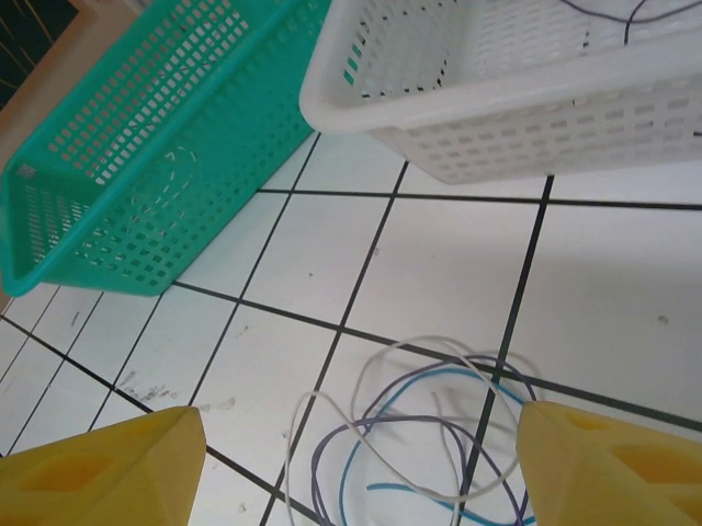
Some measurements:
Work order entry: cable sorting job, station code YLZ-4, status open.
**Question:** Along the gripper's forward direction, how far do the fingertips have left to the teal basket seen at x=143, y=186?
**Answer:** Roughly 0.227 m

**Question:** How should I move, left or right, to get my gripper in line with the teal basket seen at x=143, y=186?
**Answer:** Left

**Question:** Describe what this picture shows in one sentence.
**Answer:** A teal plastic basket and a white plastic basket sit on a white tiled surface, with loose white, purple and blue cables lying between two yellow gripper fingers.

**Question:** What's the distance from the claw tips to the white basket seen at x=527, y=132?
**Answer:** Roughly 0.160 m

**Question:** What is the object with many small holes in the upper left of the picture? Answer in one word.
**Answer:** Basket

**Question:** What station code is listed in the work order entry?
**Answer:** YLZ-4

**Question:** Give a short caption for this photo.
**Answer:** Loose cables and two baskets on white tiles

